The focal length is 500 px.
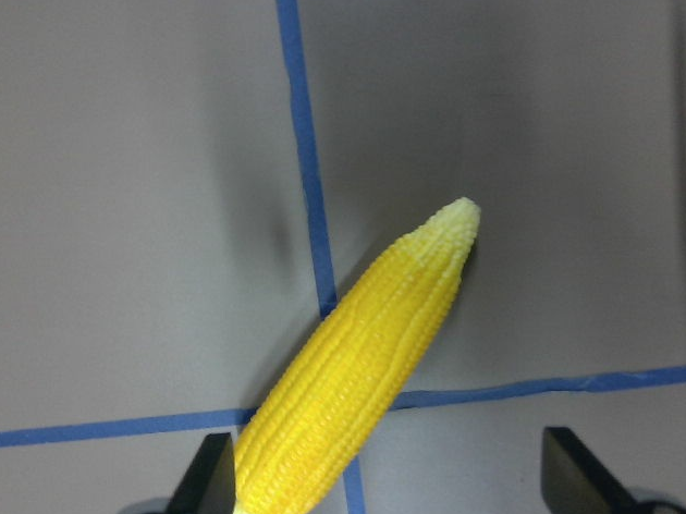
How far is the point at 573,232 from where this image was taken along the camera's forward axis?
261mm

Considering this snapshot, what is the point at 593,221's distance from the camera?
10.23 inches

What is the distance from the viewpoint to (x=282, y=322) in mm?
273

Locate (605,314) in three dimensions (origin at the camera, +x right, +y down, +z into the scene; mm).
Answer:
(140, 30, 268)

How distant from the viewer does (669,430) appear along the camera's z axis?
0.912 ft

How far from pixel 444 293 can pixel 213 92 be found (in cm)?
15.1

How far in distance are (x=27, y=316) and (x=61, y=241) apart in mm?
48

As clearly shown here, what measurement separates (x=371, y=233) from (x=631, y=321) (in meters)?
0.146

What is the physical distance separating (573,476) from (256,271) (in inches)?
7.24

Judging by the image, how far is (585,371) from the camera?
10.77 inches

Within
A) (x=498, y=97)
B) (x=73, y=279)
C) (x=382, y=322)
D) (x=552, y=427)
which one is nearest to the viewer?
(x=552, y=427)

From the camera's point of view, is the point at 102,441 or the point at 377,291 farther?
the point at 102,441

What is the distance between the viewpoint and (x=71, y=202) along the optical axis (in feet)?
0.869

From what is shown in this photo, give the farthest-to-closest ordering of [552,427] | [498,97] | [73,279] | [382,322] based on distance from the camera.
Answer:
[73,279]
[498,97]
[382,322]
[552,427]

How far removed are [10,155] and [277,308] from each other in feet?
0.522

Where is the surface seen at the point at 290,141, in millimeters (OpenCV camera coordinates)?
(-27, -59, 257)

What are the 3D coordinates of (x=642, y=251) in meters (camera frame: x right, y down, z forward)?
(0.156, -0.003, 0.262)

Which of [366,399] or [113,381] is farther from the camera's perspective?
[113,381]

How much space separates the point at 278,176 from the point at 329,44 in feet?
0.228

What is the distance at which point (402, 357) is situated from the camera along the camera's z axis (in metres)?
0.230

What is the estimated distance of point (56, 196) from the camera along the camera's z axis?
265 millimetres

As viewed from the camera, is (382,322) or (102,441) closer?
(382,322)

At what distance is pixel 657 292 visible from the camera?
26.5 cm
